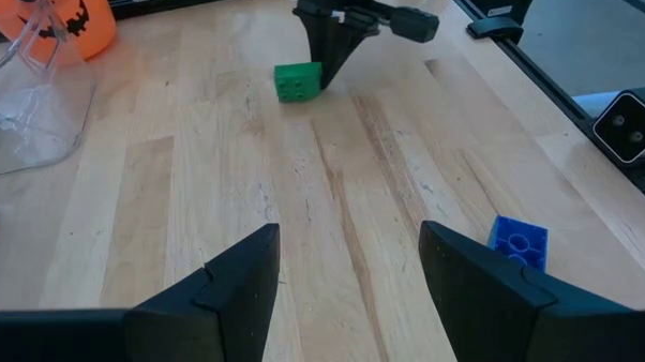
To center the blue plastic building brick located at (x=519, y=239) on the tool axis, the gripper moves 12.5cm right and 6.5cm down.
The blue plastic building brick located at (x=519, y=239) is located 17.5cm from the end effector's fingertips.
